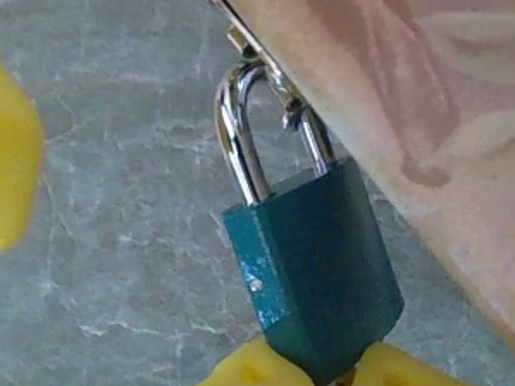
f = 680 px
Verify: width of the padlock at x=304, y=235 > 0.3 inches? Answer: yes
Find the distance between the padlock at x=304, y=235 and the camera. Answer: 8.5 centimeters
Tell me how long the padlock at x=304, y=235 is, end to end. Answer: 4.2 centimeters
